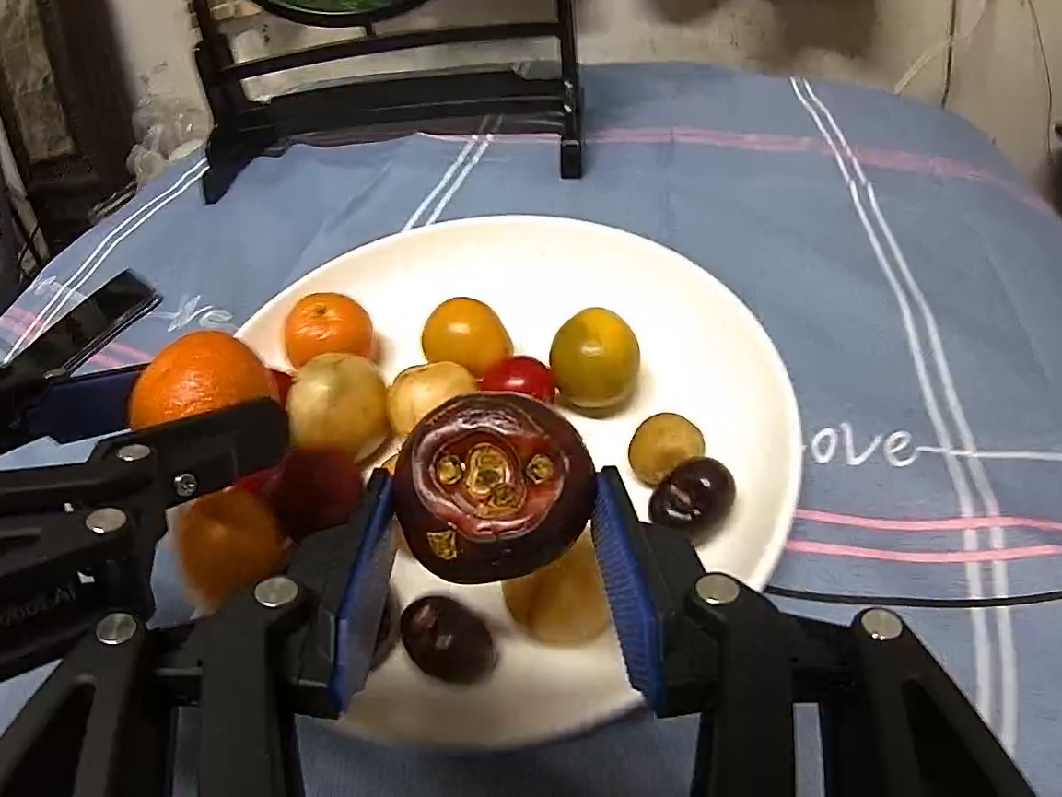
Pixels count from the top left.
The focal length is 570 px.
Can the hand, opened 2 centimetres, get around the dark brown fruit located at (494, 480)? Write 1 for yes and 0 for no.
0
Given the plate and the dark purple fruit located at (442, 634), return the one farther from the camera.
the plate
